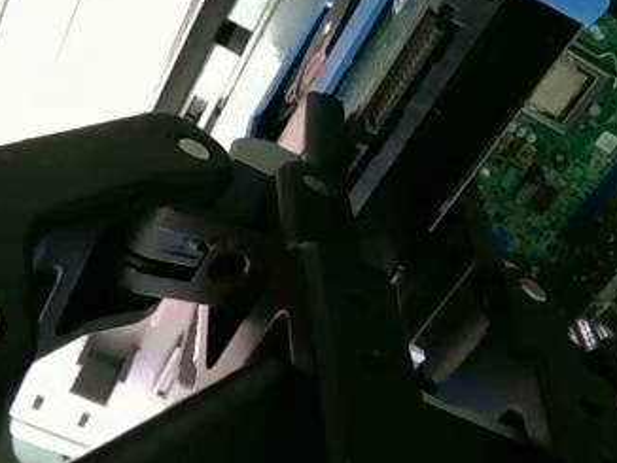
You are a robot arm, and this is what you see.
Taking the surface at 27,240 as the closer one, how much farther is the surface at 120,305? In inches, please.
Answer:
1.0
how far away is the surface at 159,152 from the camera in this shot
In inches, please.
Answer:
4.2
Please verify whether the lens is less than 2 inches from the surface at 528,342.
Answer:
no
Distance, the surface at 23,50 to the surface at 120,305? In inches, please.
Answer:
16.2
